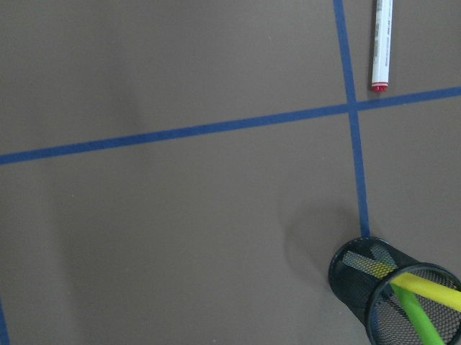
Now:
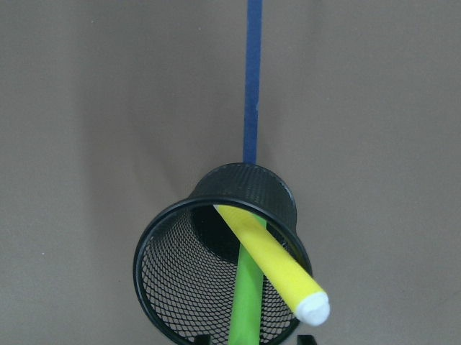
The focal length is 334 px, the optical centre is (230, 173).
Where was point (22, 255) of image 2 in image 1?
[168, 324]
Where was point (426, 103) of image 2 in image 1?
[448, 161]
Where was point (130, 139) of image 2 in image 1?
[258, 214]
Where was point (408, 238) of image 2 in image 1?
[452, 246]
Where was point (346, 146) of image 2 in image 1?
[406, 194]
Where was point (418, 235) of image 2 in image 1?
[457, 243]
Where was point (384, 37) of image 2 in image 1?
[418, 125]
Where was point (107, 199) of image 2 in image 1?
[242, 262]
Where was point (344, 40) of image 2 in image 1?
[396, 130]
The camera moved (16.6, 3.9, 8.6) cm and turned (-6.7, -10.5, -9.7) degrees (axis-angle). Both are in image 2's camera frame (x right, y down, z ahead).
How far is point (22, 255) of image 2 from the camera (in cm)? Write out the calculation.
In image 1: (168, 324)
Lens distortion: small
Without the rotation = (168, 324) rotated by (6.7, 10.5, 9.7) degrees = (211, 270)
Parallax in x = 211 - 22 = 189 px
Pixels from centre = 211 - 230 = -19 px
Depth = (focal length * move right - pixels from centre * move ahead) / parallax = (334 * 16.6 - (-19) * 8.6) / 189 = (5544.4 - (-163.4)) / 189 = 5707.8 / 189 = 30.2 cm
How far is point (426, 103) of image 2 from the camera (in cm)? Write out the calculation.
In image 1: (448, 161)
Lens distortion: small
Without the rotation = (448, 161) rotated by (6.7, 10.5, 9.7) degrees = (552, 166)
Parallax in x = 552 - 426 = 126 px
Pixels from centre = 552 - 230 = 322 px
Depth = (focal length * move right - pixels from centre * move ahead) / parallax = (334 * 16.6 - 322 * 8.6) / 126 = (5544.4 - 2769.2) / 126 = 2775.2 / 126 = 22.0 cm
